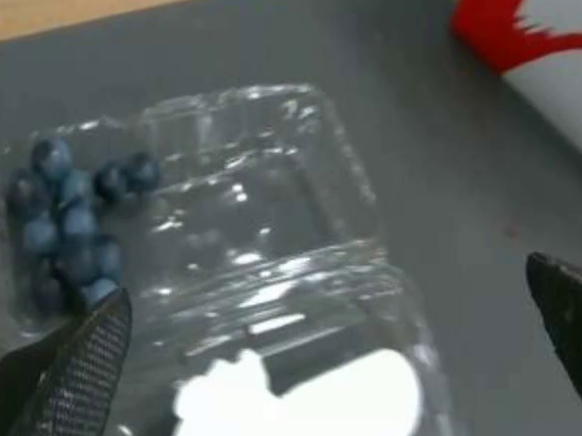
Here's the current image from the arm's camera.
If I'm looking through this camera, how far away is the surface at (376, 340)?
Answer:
27.8 centimeters.
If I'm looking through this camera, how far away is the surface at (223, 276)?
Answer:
27.3 centimeters.
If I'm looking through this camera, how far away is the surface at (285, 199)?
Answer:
31.4 centimeters.
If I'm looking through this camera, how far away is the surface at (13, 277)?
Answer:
24.2 centimeters.
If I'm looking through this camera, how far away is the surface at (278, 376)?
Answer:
25.1 centimeters.
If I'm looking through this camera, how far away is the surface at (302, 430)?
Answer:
21.2 centimeters.
